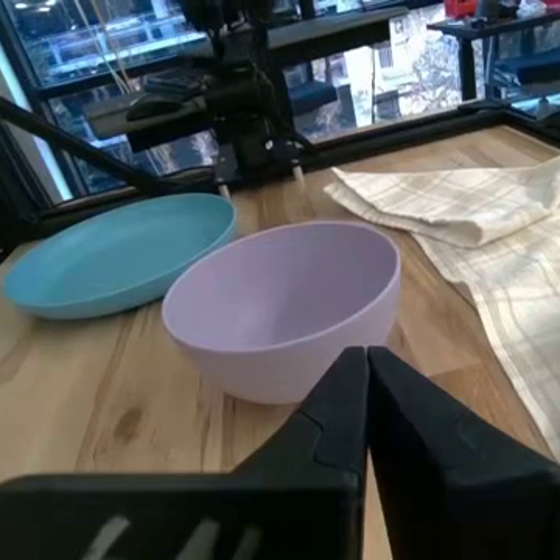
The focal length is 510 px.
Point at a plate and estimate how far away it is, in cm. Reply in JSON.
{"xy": [111, 263], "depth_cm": 57.5}
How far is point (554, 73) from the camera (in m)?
2.87
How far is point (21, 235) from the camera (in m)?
0.72
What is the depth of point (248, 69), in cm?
65.1
